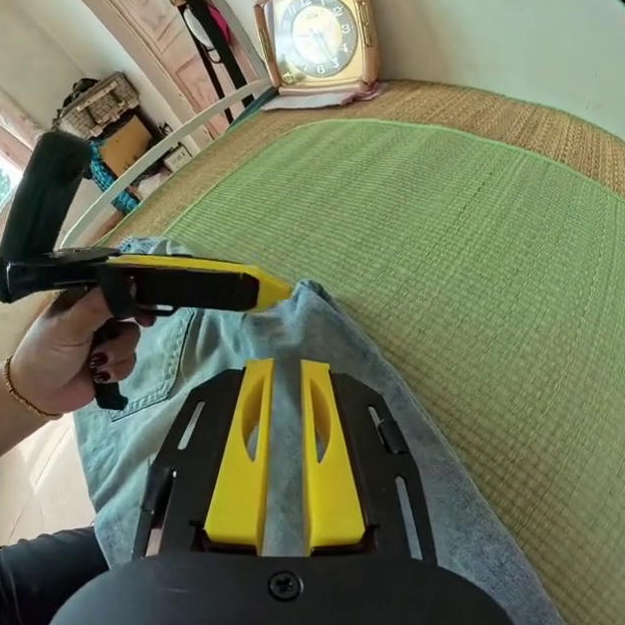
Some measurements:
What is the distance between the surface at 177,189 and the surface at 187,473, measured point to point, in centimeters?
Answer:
~56.2 centimetres
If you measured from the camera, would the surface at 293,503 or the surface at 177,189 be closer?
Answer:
The surface at 293,503
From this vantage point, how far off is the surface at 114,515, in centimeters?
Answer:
~14.8 centimetres
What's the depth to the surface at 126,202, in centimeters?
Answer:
~149.5 centimetres
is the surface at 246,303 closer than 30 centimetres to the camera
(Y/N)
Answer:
Y
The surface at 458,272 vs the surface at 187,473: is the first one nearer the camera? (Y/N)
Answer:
N
